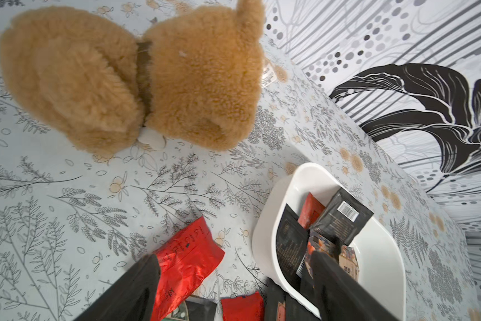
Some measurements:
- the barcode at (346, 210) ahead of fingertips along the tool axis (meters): 0.158
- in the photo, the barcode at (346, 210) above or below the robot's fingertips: above
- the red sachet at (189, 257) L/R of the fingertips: left
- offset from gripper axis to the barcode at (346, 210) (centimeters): right by 17.6 and down by 11.4
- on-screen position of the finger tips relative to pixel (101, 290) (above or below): above
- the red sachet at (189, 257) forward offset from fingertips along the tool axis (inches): 2.8
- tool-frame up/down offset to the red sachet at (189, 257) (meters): down by 0.096
